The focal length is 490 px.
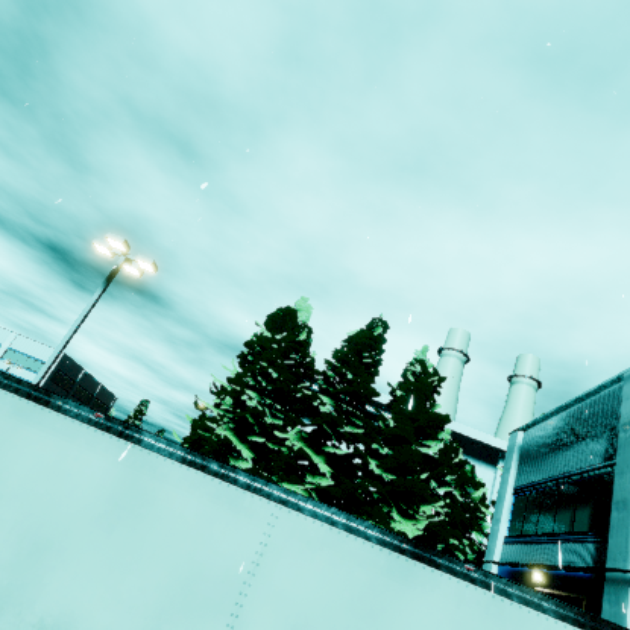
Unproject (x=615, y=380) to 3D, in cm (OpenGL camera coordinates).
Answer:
(849, -186, -1321)

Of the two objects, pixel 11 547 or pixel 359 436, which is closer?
pixel 11 547

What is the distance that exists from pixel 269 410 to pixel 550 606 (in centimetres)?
1991

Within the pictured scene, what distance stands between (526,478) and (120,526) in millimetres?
15507

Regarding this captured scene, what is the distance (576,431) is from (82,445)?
1411cm

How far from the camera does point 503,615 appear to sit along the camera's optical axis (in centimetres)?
567

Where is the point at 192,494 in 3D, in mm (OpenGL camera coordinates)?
(-1484, -2208, -6158)

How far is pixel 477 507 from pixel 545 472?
1014 centimetres

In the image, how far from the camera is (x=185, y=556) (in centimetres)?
587

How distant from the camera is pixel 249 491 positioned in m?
6.18

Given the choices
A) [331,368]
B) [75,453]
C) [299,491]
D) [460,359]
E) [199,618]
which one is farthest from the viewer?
[460,359]

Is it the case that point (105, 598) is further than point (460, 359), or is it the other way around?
point (460, 359)

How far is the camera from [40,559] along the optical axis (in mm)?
5831

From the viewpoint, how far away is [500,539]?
17.4 meters

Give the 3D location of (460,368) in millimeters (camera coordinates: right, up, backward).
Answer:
(14943, -5452, -48582)

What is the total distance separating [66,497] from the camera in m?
6.11

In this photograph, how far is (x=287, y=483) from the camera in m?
19.7

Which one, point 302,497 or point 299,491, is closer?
point 302,497

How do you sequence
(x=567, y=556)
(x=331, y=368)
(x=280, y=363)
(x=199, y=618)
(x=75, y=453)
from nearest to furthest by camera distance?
(x=199, y=618)
(x=75, y=453)
(x=567, y=556)
(x=331, y=368)
(x=280, y=363)

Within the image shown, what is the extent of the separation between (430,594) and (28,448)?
5.21m

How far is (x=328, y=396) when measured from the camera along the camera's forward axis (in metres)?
23.8

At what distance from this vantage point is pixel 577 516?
43.7ft

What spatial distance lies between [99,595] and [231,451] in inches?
698
